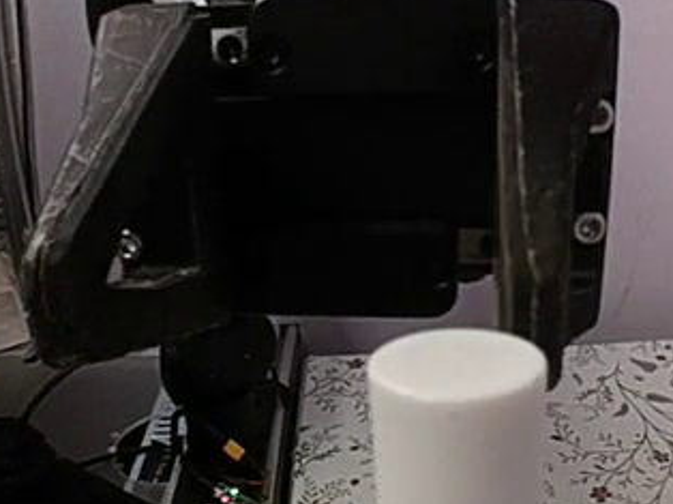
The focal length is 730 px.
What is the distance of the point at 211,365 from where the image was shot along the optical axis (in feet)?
1.76

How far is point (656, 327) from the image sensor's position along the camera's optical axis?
80.0 cm

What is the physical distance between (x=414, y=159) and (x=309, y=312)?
0.129ft

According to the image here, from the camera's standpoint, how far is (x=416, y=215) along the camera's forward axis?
15.4cm

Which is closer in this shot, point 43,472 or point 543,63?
point 543,63

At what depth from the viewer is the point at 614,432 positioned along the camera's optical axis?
23.76 inches

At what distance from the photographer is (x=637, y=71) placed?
683 mm

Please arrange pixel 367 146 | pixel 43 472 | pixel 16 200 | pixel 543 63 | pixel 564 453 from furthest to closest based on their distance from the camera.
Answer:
pixel 16 200 > pixel 564 453 > pixel 43 472 > pixel 367 146 > pixel 543 63

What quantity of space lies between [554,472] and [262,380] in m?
0.25

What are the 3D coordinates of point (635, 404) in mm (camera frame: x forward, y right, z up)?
(636, 278, -145)

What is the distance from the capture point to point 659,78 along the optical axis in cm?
68.5

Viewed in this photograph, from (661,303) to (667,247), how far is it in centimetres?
7.1

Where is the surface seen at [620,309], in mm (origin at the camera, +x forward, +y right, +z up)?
(792, 324, -67)

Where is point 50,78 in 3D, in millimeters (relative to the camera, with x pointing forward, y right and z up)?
(711, -301, 177)

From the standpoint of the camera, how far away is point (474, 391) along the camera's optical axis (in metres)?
0.05

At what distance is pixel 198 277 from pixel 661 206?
713mm

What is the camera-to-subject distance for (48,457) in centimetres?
56.5

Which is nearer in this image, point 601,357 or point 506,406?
point 506,406

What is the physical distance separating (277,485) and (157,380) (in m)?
0.21

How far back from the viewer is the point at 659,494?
0.52 m

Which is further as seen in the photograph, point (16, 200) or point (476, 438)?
point (16, 200)

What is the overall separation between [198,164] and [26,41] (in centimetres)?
66.0

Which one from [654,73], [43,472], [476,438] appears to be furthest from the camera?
[654,73]
